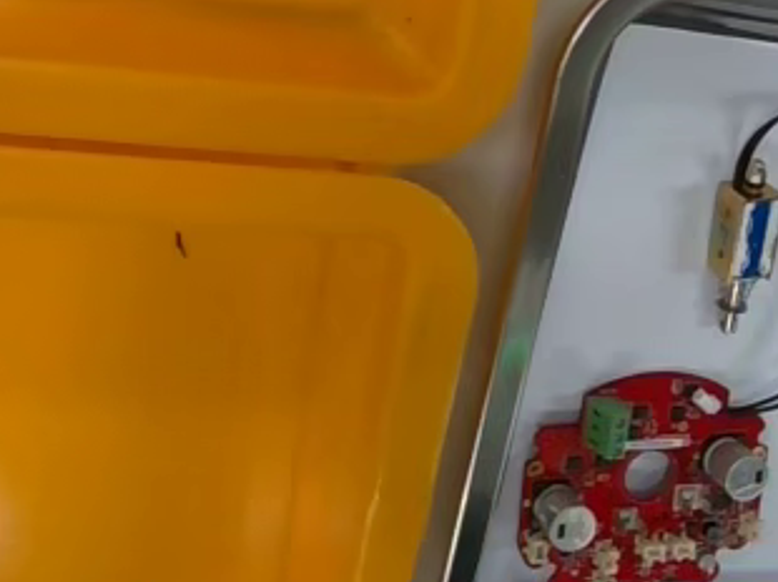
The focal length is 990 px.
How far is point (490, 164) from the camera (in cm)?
29.3
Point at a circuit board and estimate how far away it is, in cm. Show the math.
Position in the image: (638, 482)
Endpoints: (520, 521), (767, 452)
Apparent span = sqrt((767 - 520)^2 + (521 - 452)^2) = 256 px
Physical span: about 8.6 cm
Distance = focal length * physical span / apparent span = 990 * 8.6 / 256 = 33.3 cm
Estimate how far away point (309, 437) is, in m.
0.301
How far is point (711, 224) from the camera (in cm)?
31.5
